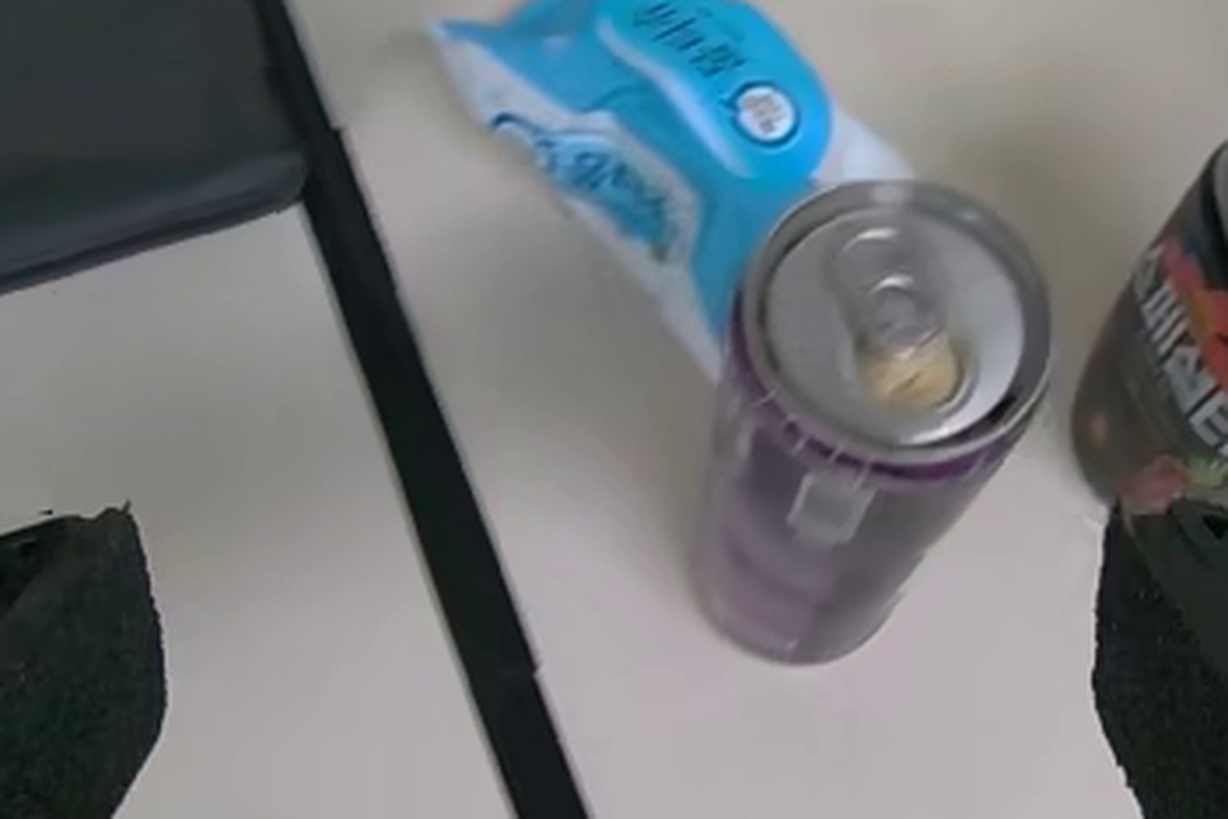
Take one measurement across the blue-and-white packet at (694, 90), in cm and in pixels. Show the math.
True size ~ 7.8 cm
Opposite edges: (568, 206), (770, 23)
Size in pixels = sqrt((770 - 568)**2 + (206 - 23)**2) = 273 px
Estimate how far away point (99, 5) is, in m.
0.317
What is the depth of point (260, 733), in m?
0.349
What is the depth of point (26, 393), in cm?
37.6
